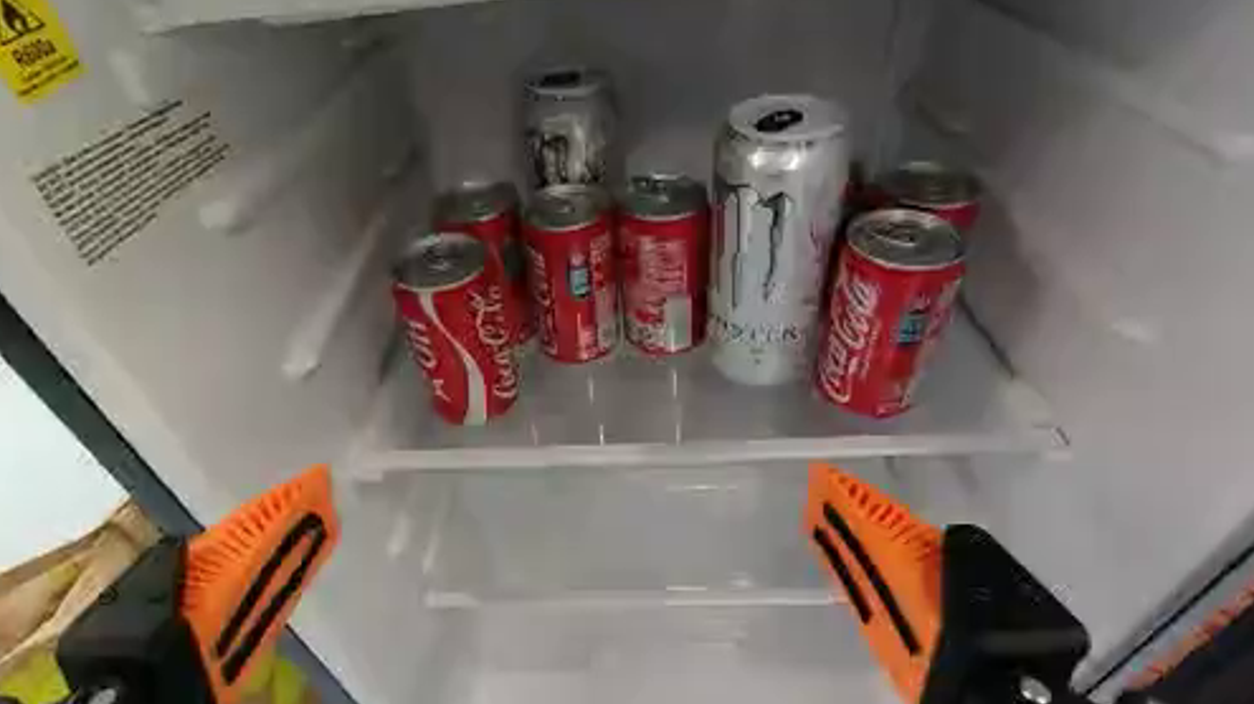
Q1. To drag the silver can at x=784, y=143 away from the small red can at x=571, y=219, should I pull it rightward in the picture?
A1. yes

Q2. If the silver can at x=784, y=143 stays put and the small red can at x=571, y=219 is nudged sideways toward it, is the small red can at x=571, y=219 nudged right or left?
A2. right

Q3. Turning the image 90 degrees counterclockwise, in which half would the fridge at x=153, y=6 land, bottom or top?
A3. bottom

